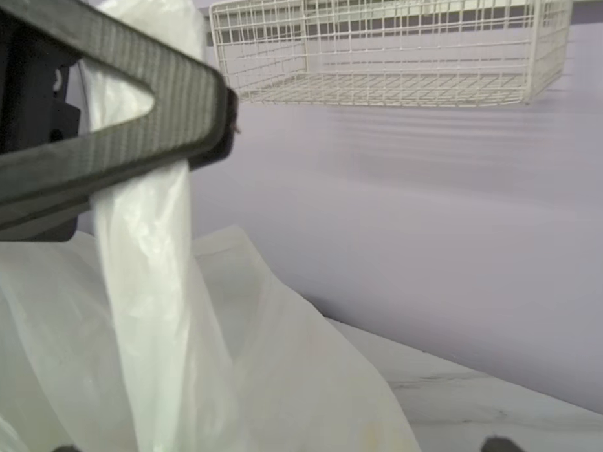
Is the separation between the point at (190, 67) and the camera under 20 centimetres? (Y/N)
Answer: Y
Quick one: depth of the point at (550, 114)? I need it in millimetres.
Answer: Approx. 418 millimetres
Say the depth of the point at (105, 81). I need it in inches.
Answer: Approx. 3.7 inches
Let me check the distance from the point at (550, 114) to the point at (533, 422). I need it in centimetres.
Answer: Approx. 28.5 centimetres
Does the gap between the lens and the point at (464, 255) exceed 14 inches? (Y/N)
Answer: Y
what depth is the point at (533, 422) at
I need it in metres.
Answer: Approx. 0.457 metres
